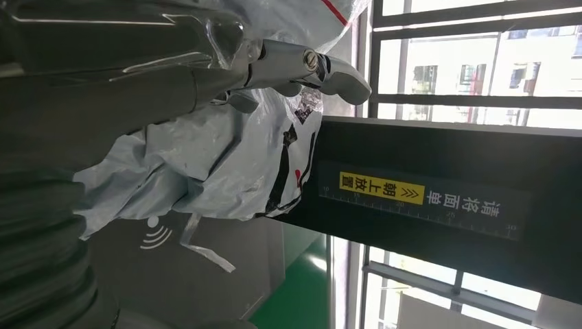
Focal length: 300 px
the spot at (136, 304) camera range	28.0 centimetres
